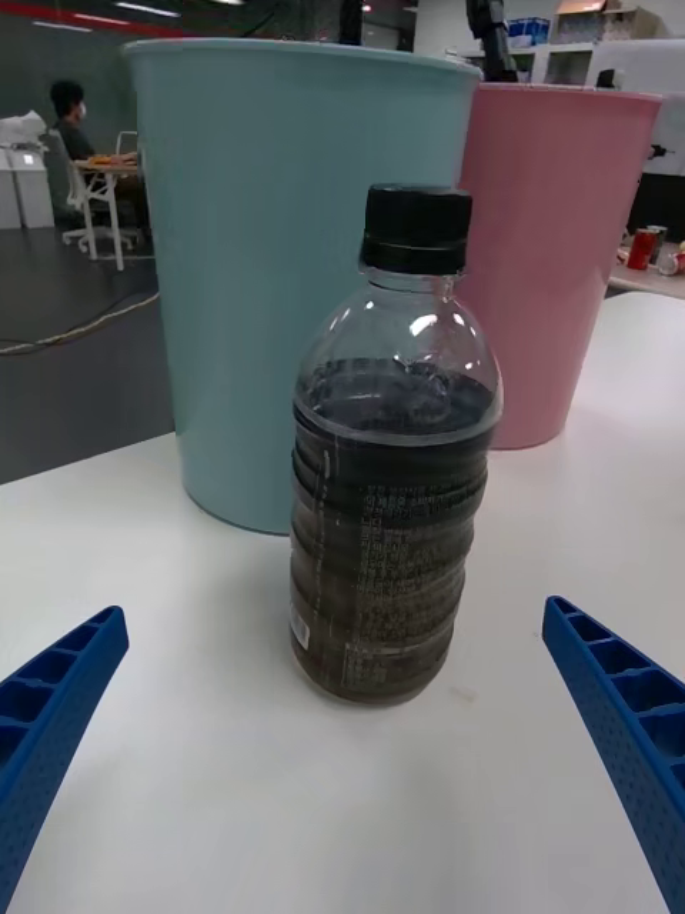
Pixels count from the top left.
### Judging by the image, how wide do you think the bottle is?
6.4 centimeters

